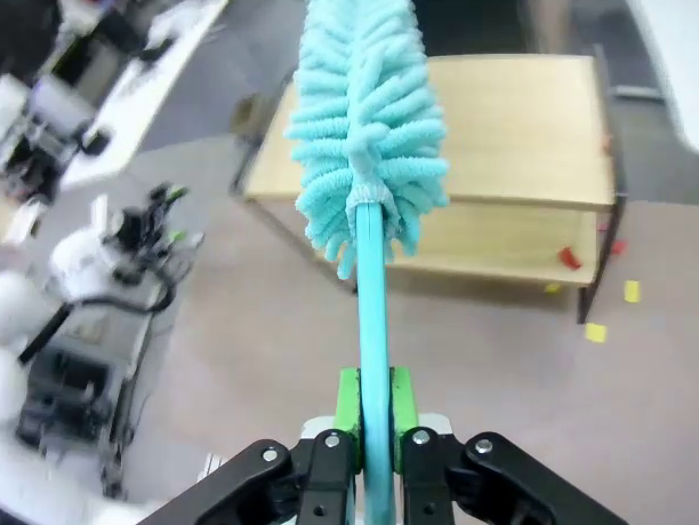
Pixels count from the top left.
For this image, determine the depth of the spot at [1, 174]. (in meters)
3.214 meters
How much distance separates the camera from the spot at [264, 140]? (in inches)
20.0 inches
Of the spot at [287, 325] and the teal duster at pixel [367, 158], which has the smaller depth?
the teal duster at pixel [367, 158]
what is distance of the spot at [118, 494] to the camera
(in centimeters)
181.0 centimeters
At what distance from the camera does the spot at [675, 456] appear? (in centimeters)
42.3 centimeters
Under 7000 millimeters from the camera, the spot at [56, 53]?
yep
